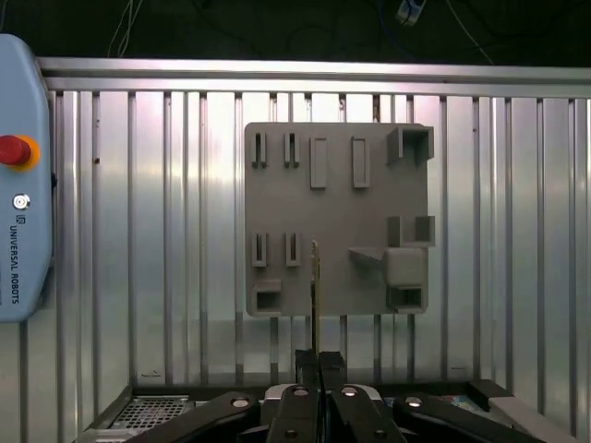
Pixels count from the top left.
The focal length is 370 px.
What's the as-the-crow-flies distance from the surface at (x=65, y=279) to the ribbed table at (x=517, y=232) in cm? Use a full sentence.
Taking depth into account, the surface at (x=65, y=279) and the ribbed table at (x=517, y=232) are 52.5cm apart.

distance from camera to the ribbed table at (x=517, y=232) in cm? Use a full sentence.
The image puts the ribbed table at (x=517, y=232) at a depth of 43.2cm.

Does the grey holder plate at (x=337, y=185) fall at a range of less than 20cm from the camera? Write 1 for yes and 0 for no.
0

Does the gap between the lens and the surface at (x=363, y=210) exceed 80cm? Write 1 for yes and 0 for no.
0

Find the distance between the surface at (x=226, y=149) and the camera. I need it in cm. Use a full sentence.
The camera is separated from the surface at (x=226, y=149) by 41.5cm.

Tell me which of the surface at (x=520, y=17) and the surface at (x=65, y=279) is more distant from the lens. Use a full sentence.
Comparing the surface at (x=65, y=279) and the surface at (x=520, y=17), the more distant object is the surface at (x=520, y=17).

